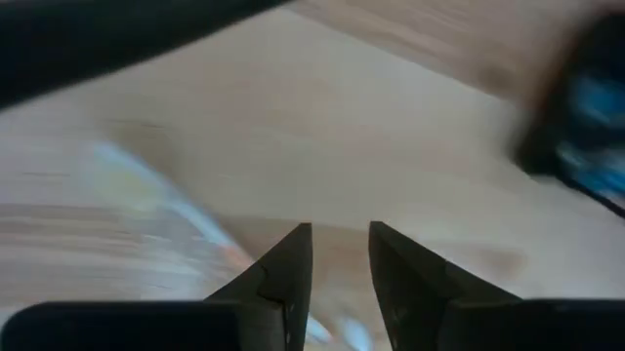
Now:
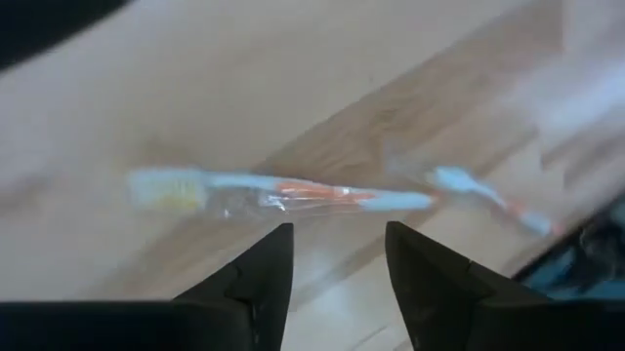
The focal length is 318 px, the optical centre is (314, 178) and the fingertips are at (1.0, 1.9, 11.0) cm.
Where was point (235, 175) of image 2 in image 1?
[197, 210]
